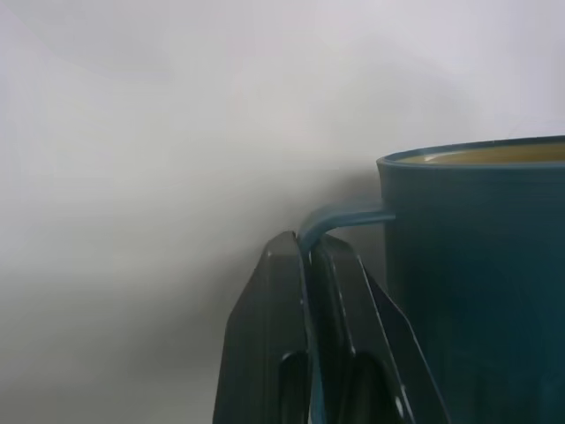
Tell me the distance from the viewpoint to the loop handle at pixel (340, 217).
Answer: Roughly 9.1 cm
What is the distance between the camera and the spot at pixel (420, 363)?
Answer: Roughly 5.8 cm
How far is the spot at pixel (297, 179) from where the picture was taken?
Answer: Roughly 13.5 cm
Which is farther from the spot the photo was taken from, the spot at pixel (335, 406) or the spot at pixel (304, 244)?
Answer: The spot at pixel (304, 244)
